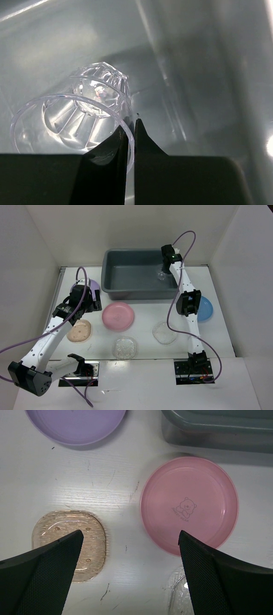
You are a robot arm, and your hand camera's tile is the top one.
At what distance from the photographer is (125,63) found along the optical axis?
0.772 ft

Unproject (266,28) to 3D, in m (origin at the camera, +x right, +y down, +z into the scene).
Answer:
(0.163, -0.093, 0.221)

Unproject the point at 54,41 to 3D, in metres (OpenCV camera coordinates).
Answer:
(-0.106, -0.078, 0.233)

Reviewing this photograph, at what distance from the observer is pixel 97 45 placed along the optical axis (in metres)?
0.232

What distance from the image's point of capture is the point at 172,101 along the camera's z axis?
0.243 meters

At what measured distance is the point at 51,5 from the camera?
0.732ft

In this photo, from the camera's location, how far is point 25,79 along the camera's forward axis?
24.4 centimetres

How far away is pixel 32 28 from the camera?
230 millimetres

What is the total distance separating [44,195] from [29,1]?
10.39 inches

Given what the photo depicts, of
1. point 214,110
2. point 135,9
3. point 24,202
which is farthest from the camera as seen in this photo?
point 214,110

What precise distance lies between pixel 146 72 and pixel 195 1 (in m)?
0.104

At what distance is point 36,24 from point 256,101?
30.6cm

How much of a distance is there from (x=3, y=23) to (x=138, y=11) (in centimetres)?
17.1

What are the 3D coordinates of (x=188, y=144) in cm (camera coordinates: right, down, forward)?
(7.3, 5.8, 25.5)

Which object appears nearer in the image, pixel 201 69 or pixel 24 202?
pixel 24 202

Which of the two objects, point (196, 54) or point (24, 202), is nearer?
point (24, 202)

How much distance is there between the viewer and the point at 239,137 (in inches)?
9.99

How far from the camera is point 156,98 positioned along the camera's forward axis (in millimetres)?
243

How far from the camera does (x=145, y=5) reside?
0.219 meters

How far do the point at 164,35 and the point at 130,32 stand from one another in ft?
0.140

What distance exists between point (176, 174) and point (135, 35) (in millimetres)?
219

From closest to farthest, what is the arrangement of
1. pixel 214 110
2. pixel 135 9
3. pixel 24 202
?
pixel 24 202 < pixel 135 9 < pixel 214 110

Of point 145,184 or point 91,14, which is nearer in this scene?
point 145,184
